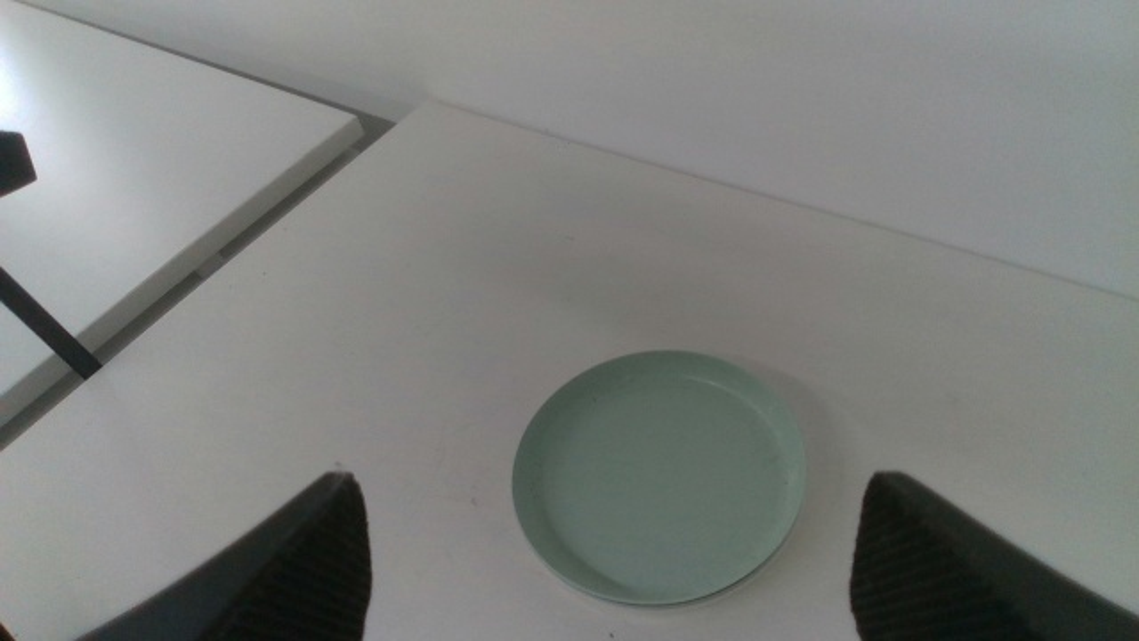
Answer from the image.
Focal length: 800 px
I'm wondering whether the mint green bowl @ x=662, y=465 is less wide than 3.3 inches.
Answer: No
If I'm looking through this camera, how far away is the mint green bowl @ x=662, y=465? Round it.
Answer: Approx. 21 inches
